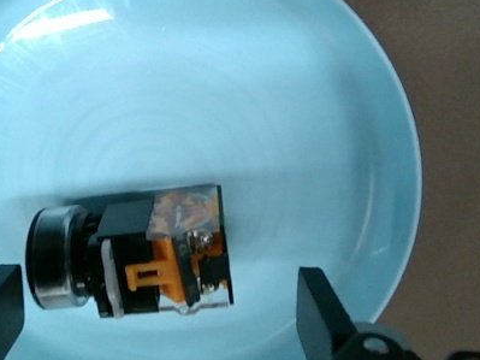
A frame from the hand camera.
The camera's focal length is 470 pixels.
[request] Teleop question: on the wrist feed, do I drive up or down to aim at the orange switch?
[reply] Up.
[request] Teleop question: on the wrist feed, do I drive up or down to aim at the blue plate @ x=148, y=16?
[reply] Up.
